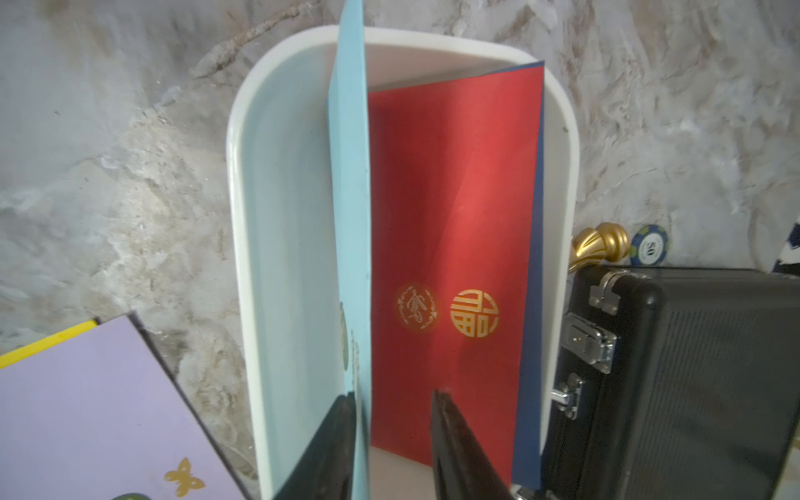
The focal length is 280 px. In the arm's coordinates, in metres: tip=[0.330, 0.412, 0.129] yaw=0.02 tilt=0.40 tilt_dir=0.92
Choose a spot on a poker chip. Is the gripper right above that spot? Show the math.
Poker chip: pixel (651, 242)
Where the gripper would land: (356, 299)
Gap right in the picture ≈ 0.260 m
Gap up in the picture ≈ 0.034 m
Picture right, in the arm's axes = (cos(yaw), sin(yaw)) = (cos(0.02), sin(0.02)) = (1.000, 0.020)
Picture up, in the arm's axes = (-sin(yaw), cos(yaw)) = (-0.020, 1.000)
Move = gap right × picture right + gap up × picture up = 0.260 × (1.000, 0.020) + 0.034 × (-0.020, 1.000) = (0.259, 0.039) m
New position = tip + move = (0.330, 0.412) + (0.259, 0.039) = (0.589, 0.451) m
Length of the move = √(0.259² + 0.039²) = 0.262 m
Lined up (within 0.02 m)? 0.262 ≥ 0.02, so no
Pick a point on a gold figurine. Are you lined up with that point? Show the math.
Gold figurine: pixel (598, 243)
Where the gripper would land: (356, 299)
Gap right in the picture ≈ 0.182 m
Gap up in the picture ≈ 0.036 m
Picture right, in the arm's axes = (cos(yaw), sin(yaw)) = (cos(0.02), sin(0.02)) = (1.000, 0.020)
Picture up, in the arm's axes = (-sin(yaw), cos(yaw)) = (-0.020, 1.000)
Move = gap right × picture right + gap up × picture up = 0.182 × (1.000, 0.020) + 0.036 × (-0.020, 1.000) = (0.181, 0.040) m
New position = tip + move = (0.330, 0.412) + (0.181, 0.040) = (0.511, 0.452) m
Length of the move = √(0.181² + 0.040²) = 0.185 m
Lined up (within 0.02 m)? 0.185 ≥ 0.02, so no
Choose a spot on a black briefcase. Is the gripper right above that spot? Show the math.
Black briefcase: pixel (676, 393)
Where the gripper would land: (356, 299)
Gap right in the picture ≈ 0.214 m
Gap up in the picture ≈ -0.057 m
Picture right, in the arm's axes = (cos(yaw), sin(yaw)) = (cos(0.02), sin(0.02)) = (1.000, 0.020)
Picture up, in the arm's axes = (-sin(yaw), cos(yaw)) = (-0.020, 1.000)
Move = gap right × picture right + gap up × picture up = 0.214 × (1.000, 0.020) + (-0.057) × (-0.020, 1.000) = (0.215, -0.053) m
New position = tip + move = (0.330, 0.412) + (0.215, -0.053) = (0.545, 0.359) m
Length of the move = √(0.215² + (-0.053)²) = 0.221 m
Lined up (within 0.02 m)? 0.221 ≥ 0.02, so no
